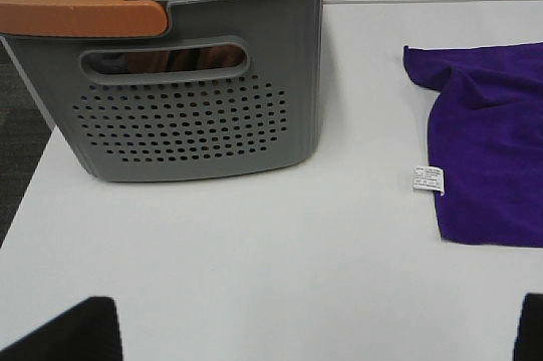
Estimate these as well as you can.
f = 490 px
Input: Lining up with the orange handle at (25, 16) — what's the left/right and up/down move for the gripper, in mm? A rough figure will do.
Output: left: 186 mm and up: 69 mm
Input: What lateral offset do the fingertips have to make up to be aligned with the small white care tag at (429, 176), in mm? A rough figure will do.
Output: right: 109 mm
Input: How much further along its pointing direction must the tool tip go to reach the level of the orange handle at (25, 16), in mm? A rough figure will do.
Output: about 245 mm
